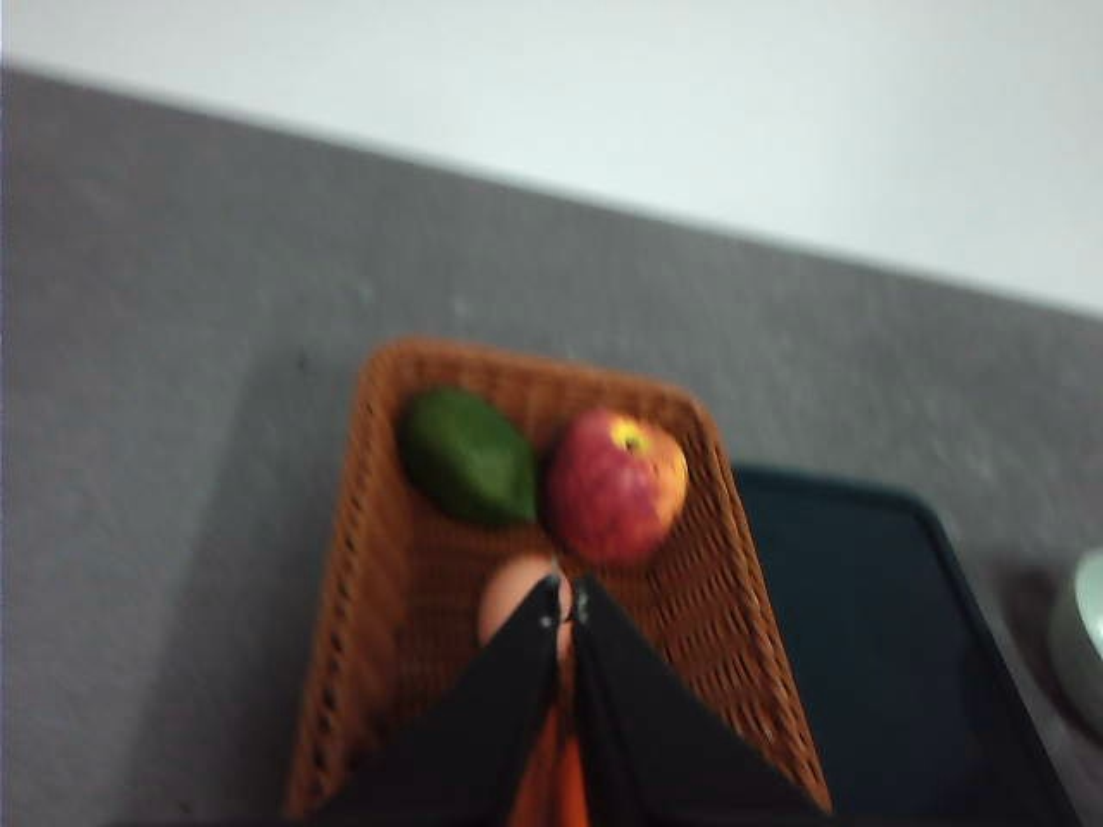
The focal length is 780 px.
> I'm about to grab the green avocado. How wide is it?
6.6 centimeters.
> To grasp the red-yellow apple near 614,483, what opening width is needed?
6.7 centimeters.
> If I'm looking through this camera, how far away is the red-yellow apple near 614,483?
36.8 centimeters.
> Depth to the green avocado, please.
37.4 centimeters.
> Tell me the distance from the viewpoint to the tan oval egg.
34.8 centimeters.
